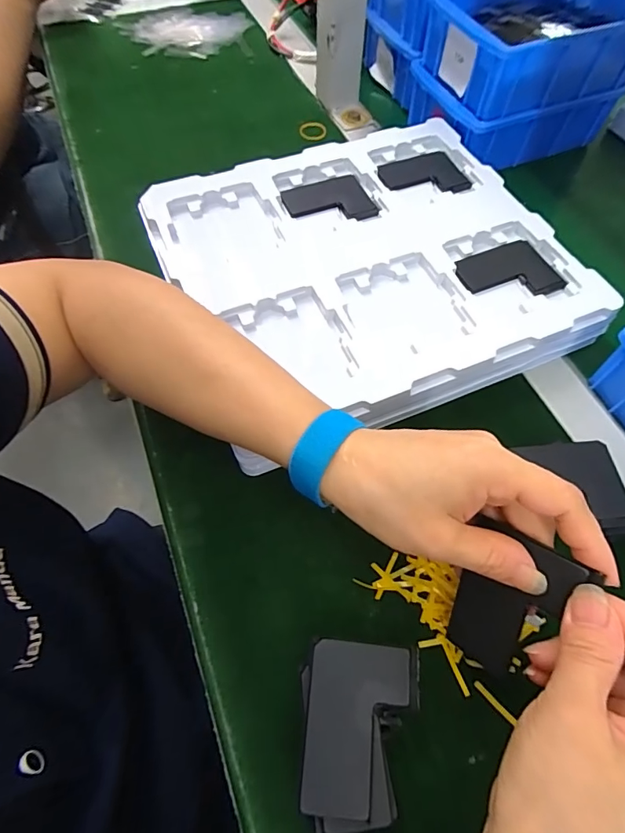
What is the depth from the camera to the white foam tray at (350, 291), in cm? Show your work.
Opposite edges: (138, 204), (620, 307)
Actual span across the view ≈ 43.0 cm
Apparent span = √((620 − 138)² + (307 − 204)²) = 493 px
Focal length ≈ 450 px
Depth = focal length × actual span / apparent span = 450 × 43.0 / 493 = 39.2 cm
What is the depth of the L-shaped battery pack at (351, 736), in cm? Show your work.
Opposite edges: (364, 643), (345, 832)
Actual span across the view ≈ 9.9 cm
Apparent span = √((364 − 345)² + (832 − 643)²) = 190 px
Depth = focal length × actual span / apparent span = 450 × 9.9 / 190 = 23.4 cm
